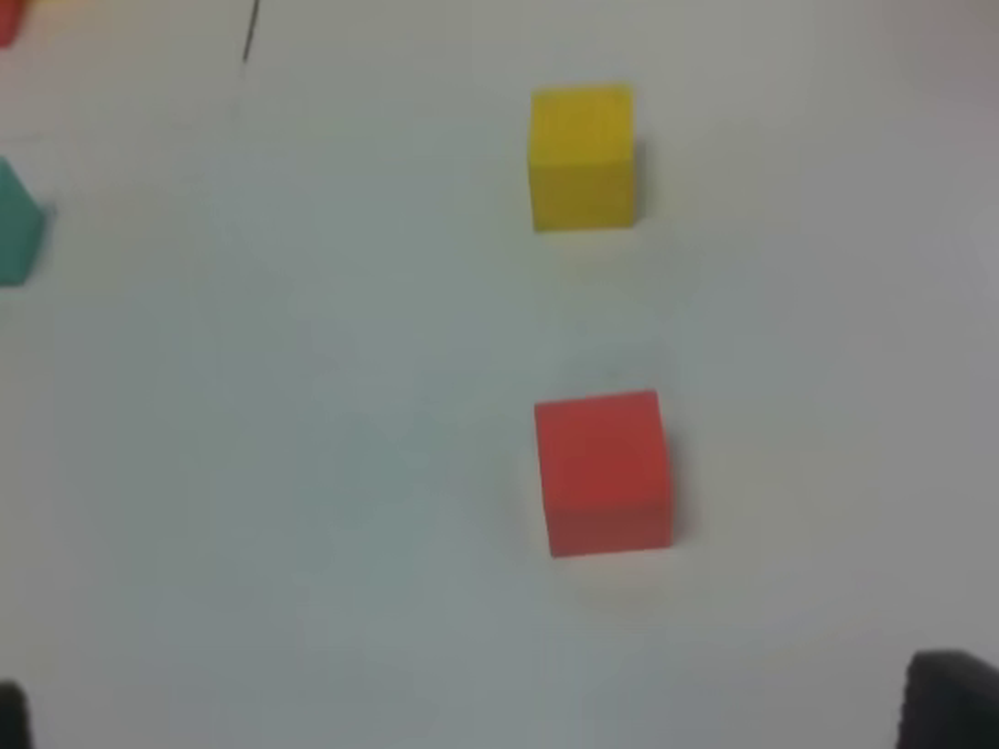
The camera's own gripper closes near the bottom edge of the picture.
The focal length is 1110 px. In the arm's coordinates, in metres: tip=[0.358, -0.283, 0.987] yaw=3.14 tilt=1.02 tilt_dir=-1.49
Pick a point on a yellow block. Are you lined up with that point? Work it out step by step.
Yellow block: pixel (584, 158)
Going straight down, the gripper lands: below the picture
Gap right in the picture: about 0.049 m
Gap up in the picture: about 0.285 m
Picture right, in the arm's axes = (cos(yaw), sin(yaw)) = (cos(3.14), sin(3.14)) = (-1.000, 0.002)
Picture up, in the arm's axes = (-sin(yaw), cos(yaw)) = (-0.002, -1.000)
Move = gap right * picture right + gap up * picture up = 0.049 * (-1.000, 0.002) + 0.285 * (-0.002, -1.000) = (-0.050, -0.285) m
Goal = tip + move = (0.358, -0.283) + (-0.050, -0.285) = (0.308, -0.568) m
Distance to move = sqrt((-0.050)^2 + (-0.285)^2) = 0.289 m
Lined up (within 0.02 m)? 0.289 >= 0.02, so no
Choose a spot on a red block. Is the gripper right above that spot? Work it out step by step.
Red block: pixel (602, 471)
Going straight down, the gripper lands: below the picture
Gap right in the picture: about 0.040 m
Gap up in the picture: about 0.150 m
Picture right, in the arm's axes = (cos(yaw), sin(yaw)) = (cos(3.14), sin(3.14)) = (-1.000, 0.002)
Picture up, in the arm's axes = (-sin(yaw), cos(yaw)) = (-0.002, -1.000)
Move = gap right * picture right + gap up * picture up = 0.040 * (-1.000, 0.002) + 0.150 * (-0.002, -1.000) = (-0.040, -0.150) m
Goal = tip + move = (0.358, -0.283) + (-0.040, -0.150) = (0.318, -0.433) m
Distance to move = sqrt((-0.040)^2 + (-0.150)^2) = 0.155 m
Lined up (within 0.02 m)? 0.155 >= 0.02, so no
